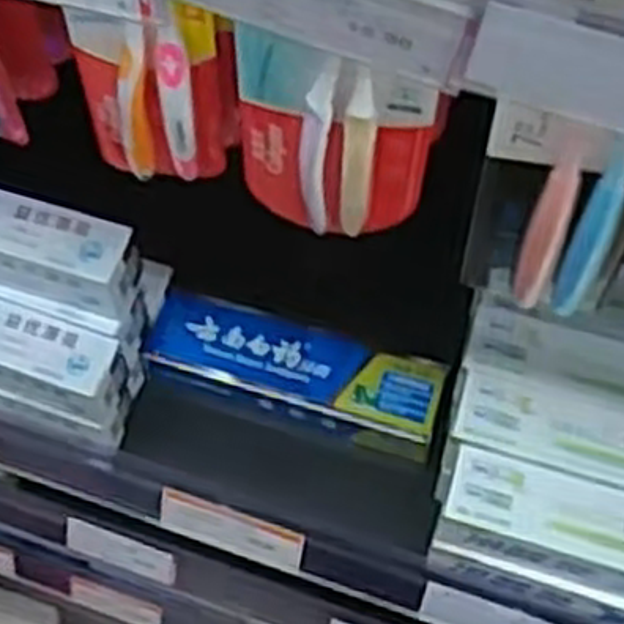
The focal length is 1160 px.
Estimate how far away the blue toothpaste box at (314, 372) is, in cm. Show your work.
Opposite edges: (156, 314), (438, 408)
True size ≈ 19.4 cm
Apparent size = sqrt((438 - 156)^2 + (408 - 314)^2) = 297 px
Depth = focal length * true size / apparent size = 1160 * 19.4 / 297 = 75.8 cm
